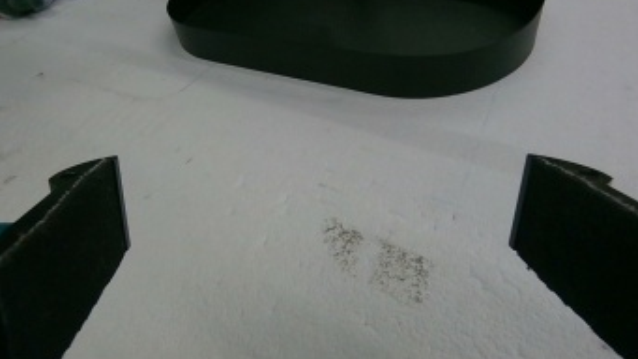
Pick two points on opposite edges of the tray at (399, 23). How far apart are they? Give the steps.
Physical span ≈ 28.3 cm
Opposite edges: (172, 18), (537, 25)
Span in the image = √((537 − 172)² + (25 − 18)²) = 365 px
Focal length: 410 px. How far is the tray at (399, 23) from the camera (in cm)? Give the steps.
Distance from the camera = focal length × physical span / span in the image = 410 × 28.3 / 365 = 31.8 cm
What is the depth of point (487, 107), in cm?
23.0
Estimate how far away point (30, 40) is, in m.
0.446
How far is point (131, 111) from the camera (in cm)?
29.9
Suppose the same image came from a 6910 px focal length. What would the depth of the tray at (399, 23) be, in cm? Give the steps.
Distance from the camera = focal length × physical span / span in the image = 6910 × 28.3 / 365 = 535.8 cm
